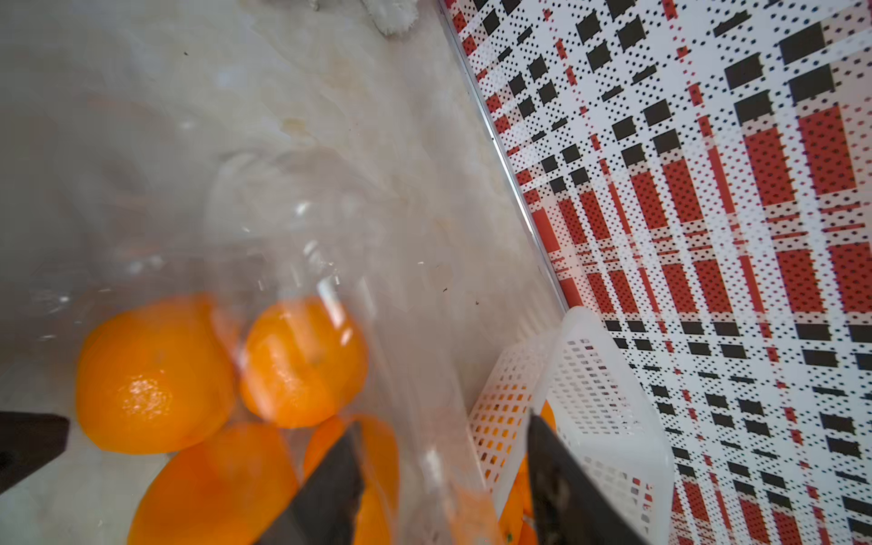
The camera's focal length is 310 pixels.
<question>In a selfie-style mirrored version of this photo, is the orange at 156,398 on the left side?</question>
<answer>No</answer>
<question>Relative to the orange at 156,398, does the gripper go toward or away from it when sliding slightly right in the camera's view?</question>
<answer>Away from</answer>
